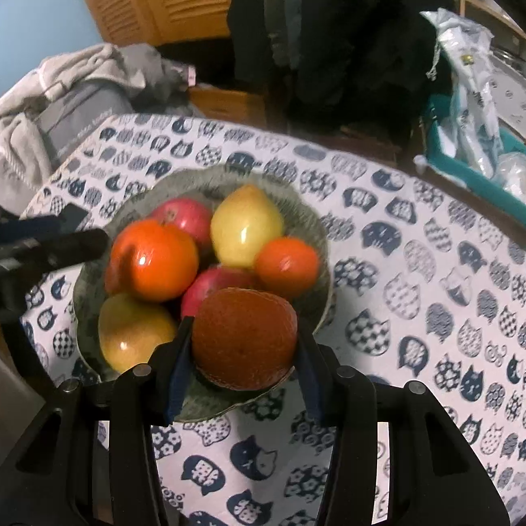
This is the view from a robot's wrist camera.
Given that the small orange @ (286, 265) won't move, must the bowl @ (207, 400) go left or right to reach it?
right
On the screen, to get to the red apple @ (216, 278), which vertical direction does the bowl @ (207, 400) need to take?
up
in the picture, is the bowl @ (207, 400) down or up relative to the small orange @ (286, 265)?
down
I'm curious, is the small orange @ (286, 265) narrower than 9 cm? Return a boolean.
true
